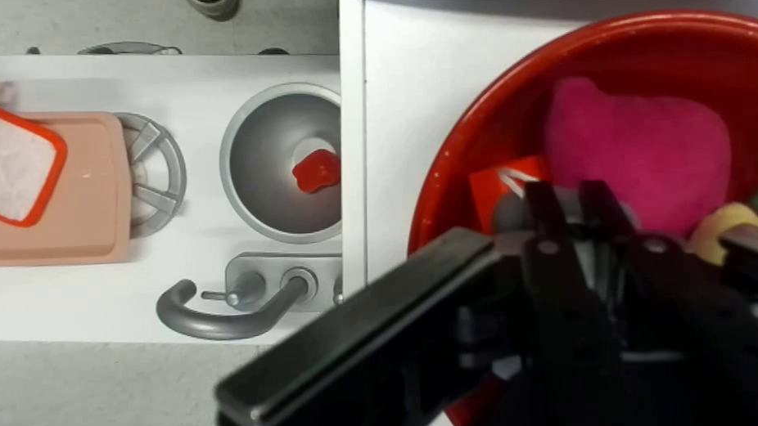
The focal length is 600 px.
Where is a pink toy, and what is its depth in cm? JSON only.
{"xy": [647, 143], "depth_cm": 18.5}
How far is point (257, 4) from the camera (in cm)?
103.5
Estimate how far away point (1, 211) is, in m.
0.59
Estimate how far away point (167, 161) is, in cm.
60.5
